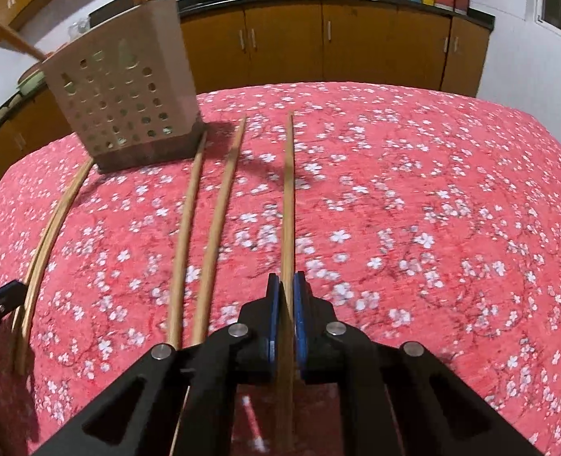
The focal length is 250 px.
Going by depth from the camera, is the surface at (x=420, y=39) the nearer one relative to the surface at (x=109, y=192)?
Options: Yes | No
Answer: No
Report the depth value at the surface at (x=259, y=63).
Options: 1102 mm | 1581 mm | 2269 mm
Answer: 1102 mm
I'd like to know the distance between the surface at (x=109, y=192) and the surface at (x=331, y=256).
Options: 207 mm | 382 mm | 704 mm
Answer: 207 mm
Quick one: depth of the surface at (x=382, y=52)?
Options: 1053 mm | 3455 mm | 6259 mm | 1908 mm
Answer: 1053 mm
